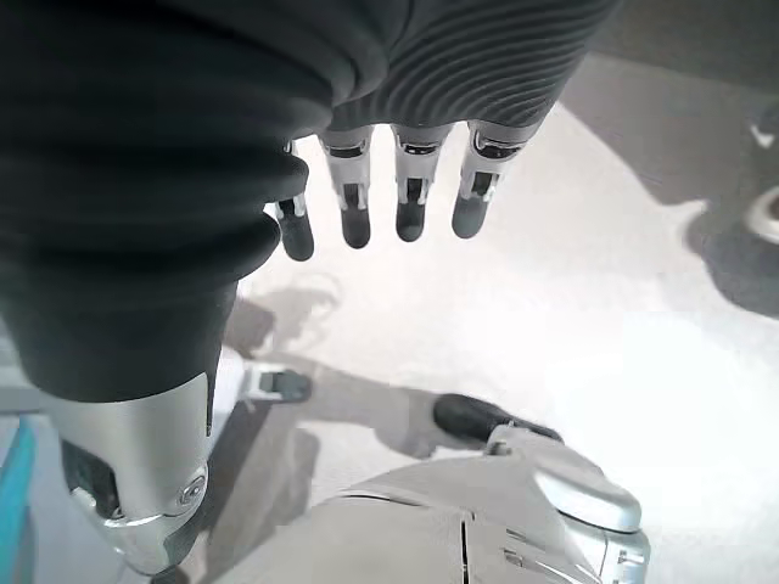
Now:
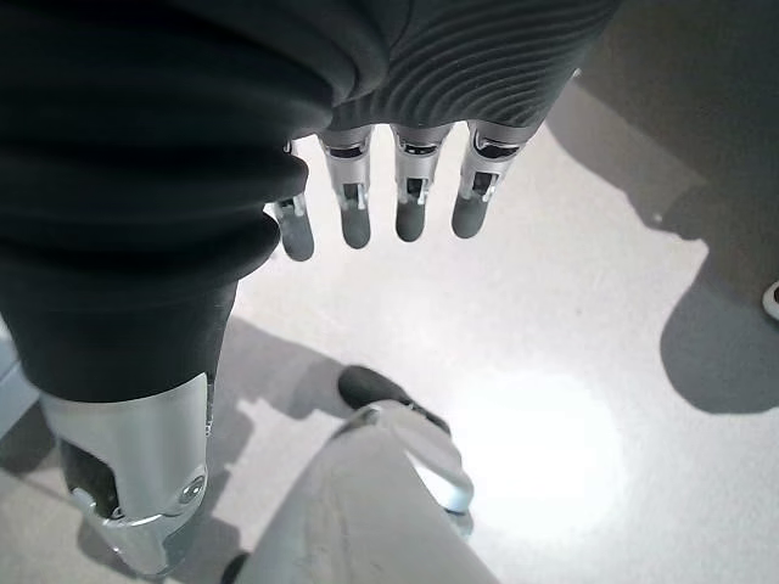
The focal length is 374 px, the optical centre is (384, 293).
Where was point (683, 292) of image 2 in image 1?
out of view
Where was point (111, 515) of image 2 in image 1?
on the gripper
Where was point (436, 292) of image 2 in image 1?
[613, 415]
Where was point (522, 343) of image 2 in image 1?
[749, 469]
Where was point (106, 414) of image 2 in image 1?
on the gripper
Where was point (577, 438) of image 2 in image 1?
out of view
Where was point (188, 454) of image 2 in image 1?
on the gripper
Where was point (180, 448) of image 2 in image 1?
on the gripper
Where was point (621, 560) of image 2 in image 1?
out of view
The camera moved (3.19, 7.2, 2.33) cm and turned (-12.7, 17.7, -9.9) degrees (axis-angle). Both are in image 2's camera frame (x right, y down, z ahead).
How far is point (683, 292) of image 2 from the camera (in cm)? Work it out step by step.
Same point in image 1: out of view, so can't triangulate
Depth by eye: about 52.8 cm
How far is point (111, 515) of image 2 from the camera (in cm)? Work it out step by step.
Same point in image 1: it moves with the camera, so can't triangulate
Depth by eye: about 6.7 cm
